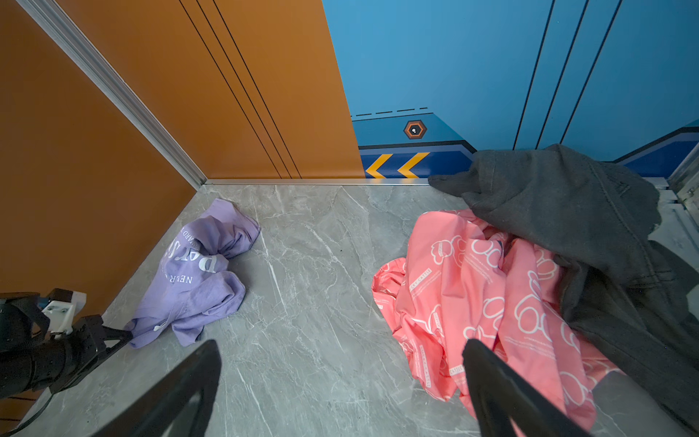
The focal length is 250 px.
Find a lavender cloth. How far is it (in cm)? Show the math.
Position in the image: (195, 293)
Opposite edges: (159, 263), (239, 306)
Size in pixels = √((239 - 159)² + (306 - 263)²) = 91 px
Actual size ≈ 18.6 cm
Distance = focal length × actual size / size in pixels = 250 × 18.6 / 91 = 51.1 cm
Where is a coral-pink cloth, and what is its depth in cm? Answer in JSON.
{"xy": [452, 293], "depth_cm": 26.5}
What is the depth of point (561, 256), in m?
0.29
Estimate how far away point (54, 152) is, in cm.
56.0
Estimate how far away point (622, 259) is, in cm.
25.3
